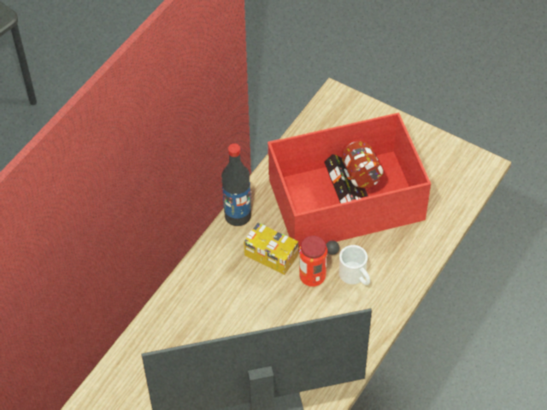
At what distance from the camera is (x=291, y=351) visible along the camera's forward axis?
2887mm

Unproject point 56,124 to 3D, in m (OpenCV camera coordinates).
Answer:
(-0.543, -0.202, 3.152)

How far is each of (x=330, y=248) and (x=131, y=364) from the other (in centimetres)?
61.8

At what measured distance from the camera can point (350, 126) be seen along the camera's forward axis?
348.9 centimetres

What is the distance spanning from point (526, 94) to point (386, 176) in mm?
1418

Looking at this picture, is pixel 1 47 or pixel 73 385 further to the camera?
pixel 1 47

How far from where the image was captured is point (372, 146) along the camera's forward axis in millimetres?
3589

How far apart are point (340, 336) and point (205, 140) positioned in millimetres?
1285

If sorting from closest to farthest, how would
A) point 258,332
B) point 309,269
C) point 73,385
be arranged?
1. point 258,332
2. point 309,269
3. point 73,385

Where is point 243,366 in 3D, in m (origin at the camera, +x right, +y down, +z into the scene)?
(-0.070, 0.372, 2.895)

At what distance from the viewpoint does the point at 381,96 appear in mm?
4805

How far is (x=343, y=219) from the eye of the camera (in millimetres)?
3377

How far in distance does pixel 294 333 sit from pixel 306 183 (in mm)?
830

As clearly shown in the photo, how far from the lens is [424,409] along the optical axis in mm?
4029

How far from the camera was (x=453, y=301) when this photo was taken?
13.996ft

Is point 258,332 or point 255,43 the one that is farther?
point 255,43

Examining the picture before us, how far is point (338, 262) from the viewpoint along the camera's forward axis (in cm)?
341.9
